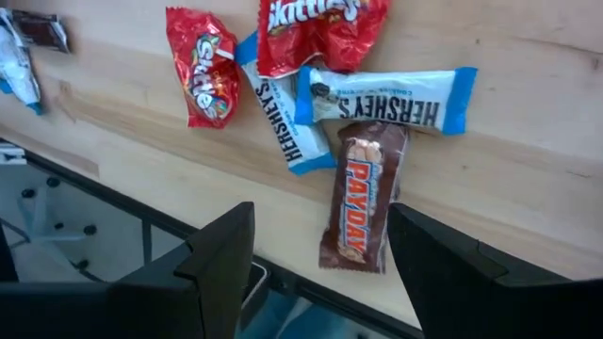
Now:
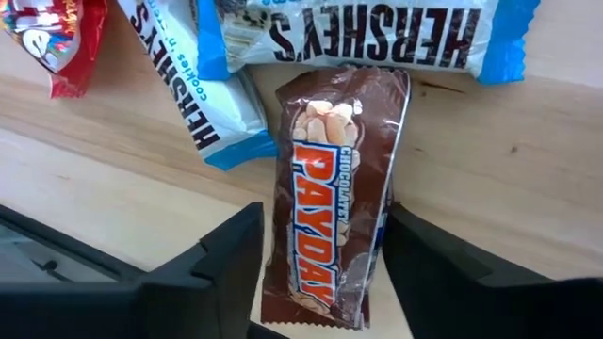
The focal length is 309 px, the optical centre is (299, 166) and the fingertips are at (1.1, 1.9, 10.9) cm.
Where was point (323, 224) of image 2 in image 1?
[361, 203]
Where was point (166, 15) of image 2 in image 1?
[280, 90]
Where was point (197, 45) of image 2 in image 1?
[295, 106]
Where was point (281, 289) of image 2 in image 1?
[332, 246]
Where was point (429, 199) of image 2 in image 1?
[419, 192]
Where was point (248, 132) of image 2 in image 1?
[319, 153]
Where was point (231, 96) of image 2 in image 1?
[311, 133]
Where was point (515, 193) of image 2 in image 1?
[466, 191]
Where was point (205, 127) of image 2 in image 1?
[294, 149]
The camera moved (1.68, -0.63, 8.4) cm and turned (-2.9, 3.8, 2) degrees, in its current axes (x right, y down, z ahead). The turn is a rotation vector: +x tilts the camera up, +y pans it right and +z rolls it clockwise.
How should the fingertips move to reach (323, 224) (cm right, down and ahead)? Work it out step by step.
Match in image 1: (361, 203)
Lens distortion: small
With the camera's turn undone = (361, 203) rotated by (2.9, -3.8, -2) degrees = (341, 185)
Disparity in y = 185 - 224 = -39 px
Pixels from centre = 185 - 166 = 19 px
Depth = (focal length * move down - pixels from centre * move ahead) / disparity = (309 * (-0.63) - 19 * 8.4) / (-39) = (-194.67 - 159.6) / (-39) = -354.27 / (-39) = 9.1 cm
Right of the camera = (x - centre x) * depth / focal length = (323 - 299) * 9.1 / 309 = 0.7 cm
Down from the camera = (y - centre y) * depth / focal length = (224 - 166) * 9.1 / 309 = 1.7 cm
From the fingertips = (right, down, depth) - fingertips = (0.7, 1.7, 9.1) - (1.1, 1.9, 10.9) = (-0.4, -0.2, -1.8) cm
Between the fingers? yes
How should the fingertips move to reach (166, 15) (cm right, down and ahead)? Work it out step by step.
Match in image 1: (280, 90)
Lens distortion: small
With the camera's turn undone = (280, 90) rotated by (2.9, -3.8, -2) degrees = (256, 74)
Disparity in x = 256 - 166 = 90 px
Pixels from centre = 256 - 299 = -43 px
Depth = (focal length * move right - pixels from centre * move ahead) / disparity = (309 * 1.68 - (-43) * 8.4) / 90 = (519.12 - (-361.2)) / 90 = 880.32 / 90 = 9.8 cm
Right of the camera ~ -4.3 cm
Down from the camera ~ -4.9 cm
From the fingertips = (right, down, depth) - fingertips = (-4.3, -4.9, 9.8) - (1.1, 1.9, 10.9) = (-5.4, -6.8, -1.1) cm
Between the fingers? no
